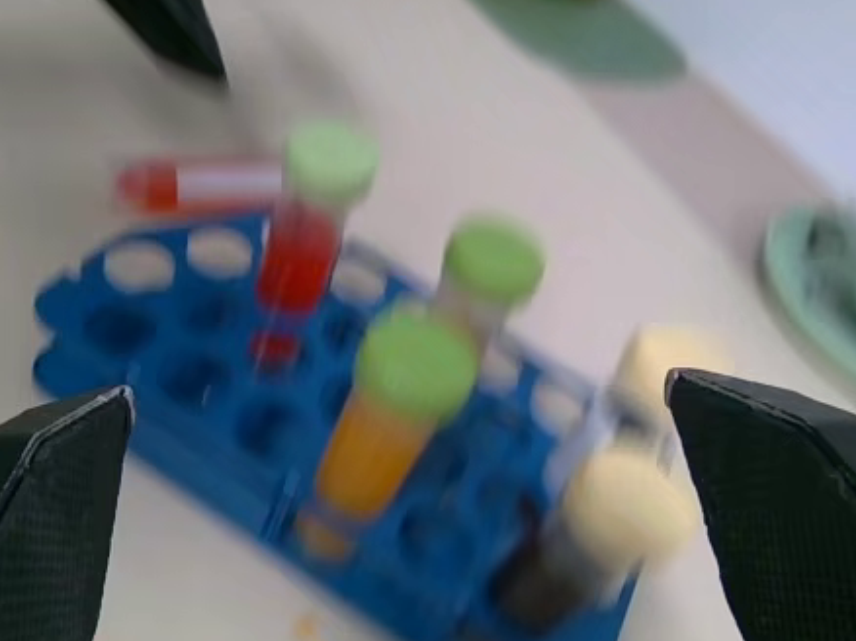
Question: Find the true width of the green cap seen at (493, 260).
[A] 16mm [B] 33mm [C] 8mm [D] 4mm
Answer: B

